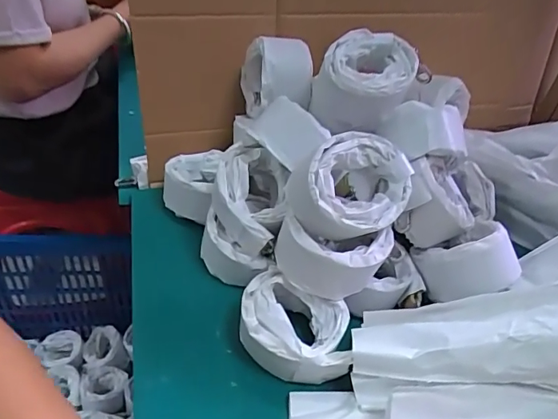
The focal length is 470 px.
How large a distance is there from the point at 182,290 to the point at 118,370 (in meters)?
0.69

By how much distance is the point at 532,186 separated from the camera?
0.56 meters

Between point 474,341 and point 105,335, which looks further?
point 105,335

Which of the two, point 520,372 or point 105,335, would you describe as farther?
point 105,335

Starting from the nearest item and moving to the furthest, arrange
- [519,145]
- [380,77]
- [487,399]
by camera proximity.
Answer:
[487,399], [380,77], [519,145]

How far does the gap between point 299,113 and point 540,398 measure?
0.31 metres

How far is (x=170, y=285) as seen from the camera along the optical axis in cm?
48.8

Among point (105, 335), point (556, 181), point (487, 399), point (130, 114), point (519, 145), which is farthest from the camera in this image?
point (105, 335)

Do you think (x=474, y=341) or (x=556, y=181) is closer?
(x=474, y=341)

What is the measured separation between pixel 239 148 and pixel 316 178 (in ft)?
0.41

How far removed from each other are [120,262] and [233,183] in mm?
623

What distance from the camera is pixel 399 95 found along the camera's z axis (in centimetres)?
44.9

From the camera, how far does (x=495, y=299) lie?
39.1 centimetres

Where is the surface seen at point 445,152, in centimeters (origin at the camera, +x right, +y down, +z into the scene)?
(16.2, -5.6, 45.2)

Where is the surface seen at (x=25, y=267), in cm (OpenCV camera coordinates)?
(-53.5, 12.3, 98.4)

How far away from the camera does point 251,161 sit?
0.48m

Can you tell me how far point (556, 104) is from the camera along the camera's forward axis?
2.232ft

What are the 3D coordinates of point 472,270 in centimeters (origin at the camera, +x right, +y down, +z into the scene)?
(17.9, 5.6, 42.8)

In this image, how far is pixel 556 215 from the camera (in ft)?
1.79

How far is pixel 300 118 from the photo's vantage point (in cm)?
45.3

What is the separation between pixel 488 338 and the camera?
14.27 inches

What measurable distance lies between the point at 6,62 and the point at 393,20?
0.56m

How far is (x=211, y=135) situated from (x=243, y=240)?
7.68 inches
